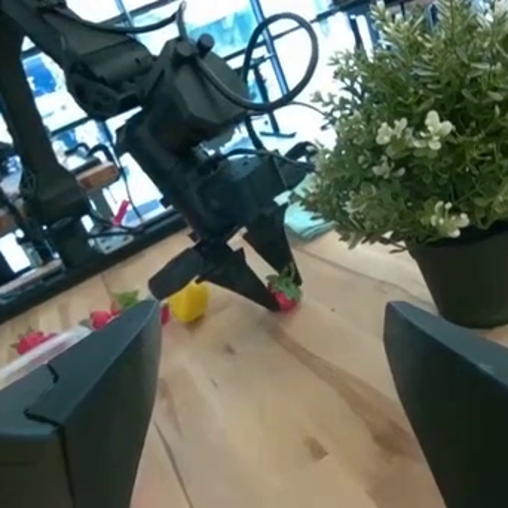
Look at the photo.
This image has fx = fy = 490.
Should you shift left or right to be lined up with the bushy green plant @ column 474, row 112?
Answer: right
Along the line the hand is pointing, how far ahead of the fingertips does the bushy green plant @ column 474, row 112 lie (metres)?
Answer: 0.176
